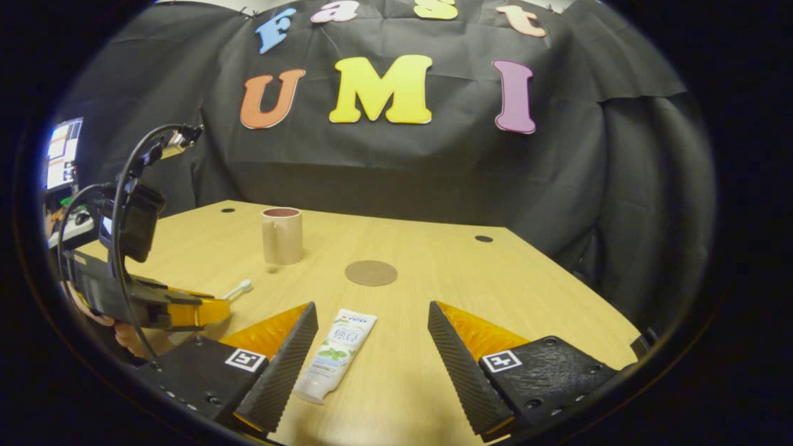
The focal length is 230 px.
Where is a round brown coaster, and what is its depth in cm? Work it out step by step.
Position in the image: (367, 272)
Edges: (345, 273), (397, 273)
Apparent span = 397 − 345 = 52 px
True span ≈ 9.2 cm
Distance from the camera = focal length × true span / apparent span = 230 × 9.2 / 52 = 40.7 cm
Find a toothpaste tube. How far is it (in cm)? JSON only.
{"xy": [317, 371], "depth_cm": 13.9}
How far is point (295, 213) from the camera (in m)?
0.41
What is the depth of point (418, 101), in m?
0.65
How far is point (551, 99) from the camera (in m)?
0.52
